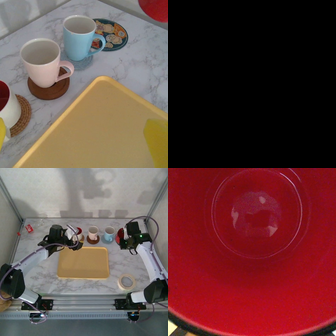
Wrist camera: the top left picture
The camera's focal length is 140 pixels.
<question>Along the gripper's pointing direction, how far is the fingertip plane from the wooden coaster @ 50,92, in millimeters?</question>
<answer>220 millimeters.</answer>
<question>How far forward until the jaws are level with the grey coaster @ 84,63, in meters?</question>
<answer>0.315 meters.</answer>
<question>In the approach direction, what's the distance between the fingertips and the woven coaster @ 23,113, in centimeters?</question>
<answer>16.9 centimeters.</answer>
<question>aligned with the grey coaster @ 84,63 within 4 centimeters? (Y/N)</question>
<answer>N.</answer>
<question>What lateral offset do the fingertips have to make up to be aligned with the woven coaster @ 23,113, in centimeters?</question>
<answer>Left 11.7 centimeters.</answer>
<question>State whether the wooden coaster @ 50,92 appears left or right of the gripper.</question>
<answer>Left.</answer>
